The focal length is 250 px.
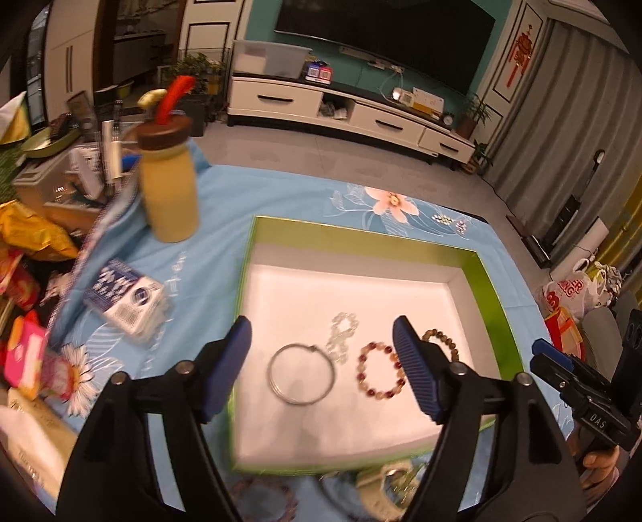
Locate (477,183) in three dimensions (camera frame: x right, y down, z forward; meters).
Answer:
(1.598, -0.723, 2.072)

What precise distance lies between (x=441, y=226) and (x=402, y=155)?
1.662 meters

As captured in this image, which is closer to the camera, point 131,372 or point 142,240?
point 131,372

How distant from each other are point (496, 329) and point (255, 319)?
0.268m

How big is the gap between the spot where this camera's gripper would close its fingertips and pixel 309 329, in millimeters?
112

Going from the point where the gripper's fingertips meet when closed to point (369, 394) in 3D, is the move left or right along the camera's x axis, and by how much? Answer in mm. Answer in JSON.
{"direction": "right", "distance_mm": 46}

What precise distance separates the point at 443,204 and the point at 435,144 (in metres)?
0.616

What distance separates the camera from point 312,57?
135.4 cm

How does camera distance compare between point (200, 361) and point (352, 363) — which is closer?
point (200, 361)

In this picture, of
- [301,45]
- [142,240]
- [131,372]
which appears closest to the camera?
[131,372]

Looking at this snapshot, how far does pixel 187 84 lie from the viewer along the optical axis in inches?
7.16

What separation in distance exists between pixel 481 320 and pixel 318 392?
8.32 inches

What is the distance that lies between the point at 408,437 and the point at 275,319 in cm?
18.0

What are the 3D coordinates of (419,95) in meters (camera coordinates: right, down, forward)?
(0.824, -1.335, 1.635)

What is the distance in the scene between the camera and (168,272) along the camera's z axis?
0.232 m

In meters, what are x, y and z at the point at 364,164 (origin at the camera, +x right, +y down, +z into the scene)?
(0.286, -0.595, 1.537)

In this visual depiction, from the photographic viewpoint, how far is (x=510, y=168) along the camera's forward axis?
6.129 ft

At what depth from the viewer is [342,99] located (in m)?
1.513

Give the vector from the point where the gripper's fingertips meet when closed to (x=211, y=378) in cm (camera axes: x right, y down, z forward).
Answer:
(-3.5, 0.5, -6.3)

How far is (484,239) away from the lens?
455 mm

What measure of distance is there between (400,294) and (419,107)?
2.015 meters

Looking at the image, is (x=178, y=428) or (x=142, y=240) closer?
(x=178, y=428)

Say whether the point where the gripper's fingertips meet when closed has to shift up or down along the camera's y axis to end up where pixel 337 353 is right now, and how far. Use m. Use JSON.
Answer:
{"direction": "down", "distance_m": 0.061}

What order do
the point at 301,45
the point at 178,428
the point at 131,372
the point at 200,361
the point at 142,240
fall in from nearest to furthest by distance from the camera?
the point at 178,428
the point at 200,361
the point at 131,372
the point at 142,240
the point at 301,45

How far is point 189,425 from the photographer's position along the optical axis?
47 millimetres

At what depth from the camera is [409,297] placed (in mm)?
293

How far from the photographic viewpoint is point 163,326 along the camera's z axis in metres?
0.194
